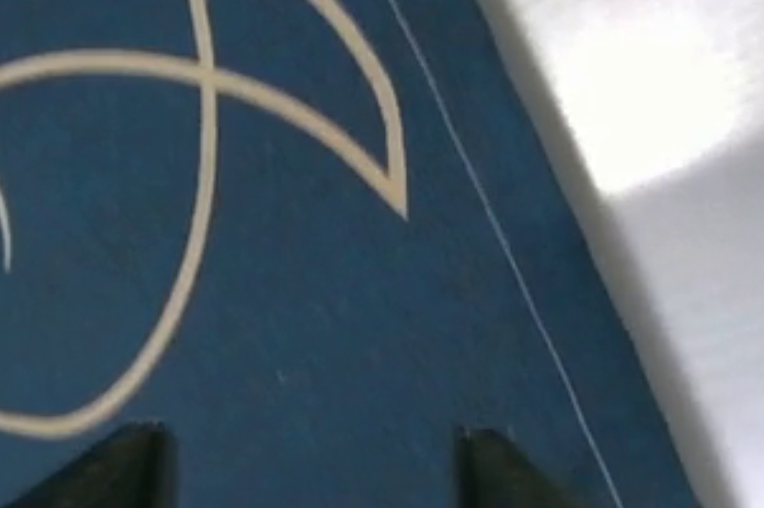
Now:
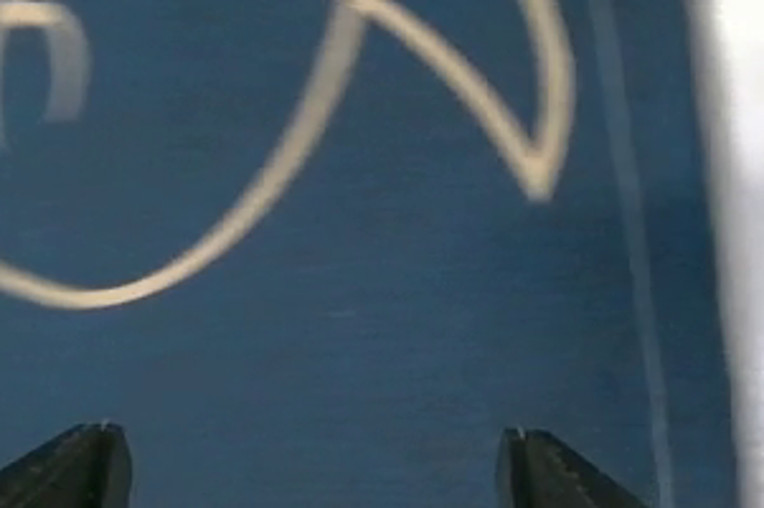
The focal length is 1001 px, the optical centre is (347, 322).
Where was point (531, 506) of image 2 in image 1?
on the gripper
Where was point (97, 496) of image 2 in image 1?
on the gripper
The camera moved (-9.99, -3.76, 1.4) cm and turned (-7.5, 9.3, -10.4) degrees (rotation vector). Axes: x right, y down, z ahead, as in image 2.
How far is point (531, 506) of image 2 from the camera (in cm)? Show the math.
In image 1: it moves with the camera, so can't triangulate
Estimated depth ≈ 13.4 cm
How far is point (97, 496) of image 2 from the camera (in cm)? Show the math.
In image 1: it moves with the camera, so can't triangulate
Estimated depth ≈ 14.3 cm
